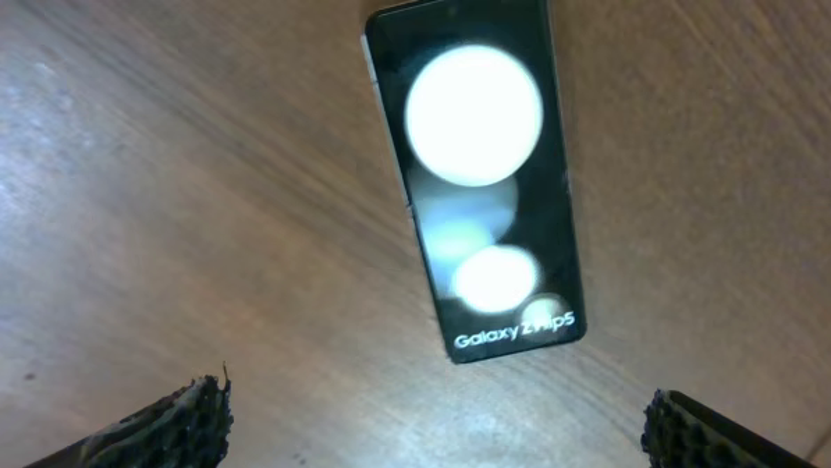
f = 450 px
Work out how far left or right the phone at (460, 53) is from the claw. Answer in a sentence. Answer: For the fingers to line up with the phone, the hand should shift 0.6 centimeters to the right.
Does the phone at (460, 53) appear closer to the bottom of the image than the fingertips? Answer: Nope.
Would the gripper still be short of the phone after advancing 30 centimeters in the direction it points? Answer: nope
